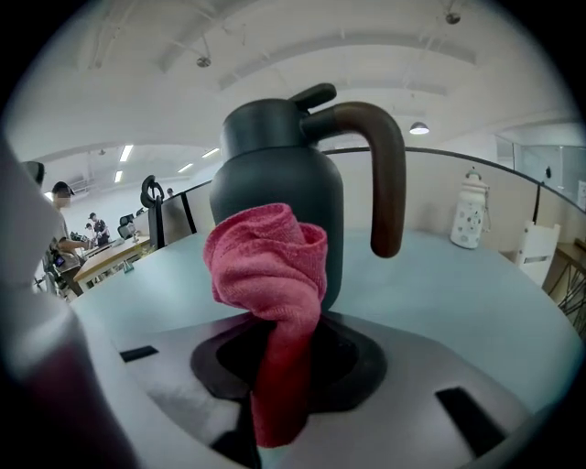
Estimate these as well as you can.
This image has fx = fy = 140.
how far away is the spot at pixel [182, 217] from the kettle located at [275, 197]
Answer in cm.
=> 93.8
Does the camera see the spot at pixel [179, 154] at a greater distance than the kettle located at [275, 197]? Return a boolean.
=> true
Find how much deeper the spot at pixel [182, 217] is than the spot at pixel [305, 329] in this image. Answer in cm.
=> 65.3
Which is farther away in this picture, the spot at pixel [339, 161] or the spot at pixel [248, 274]?
=> spot at pixel [339, 161]
What is the distance between the camera and the spot at pixel [229, 135]? Answer in cm.
=> 9.1
How far from the camera would you say the spot at pixel [201, 222] is? Answer in cm.
=> 69.0
Estimate the real-world distance between the spot at pixel [305, 329] and the spot at pixel [229, 135]. Answer in cm.
=> 15.4
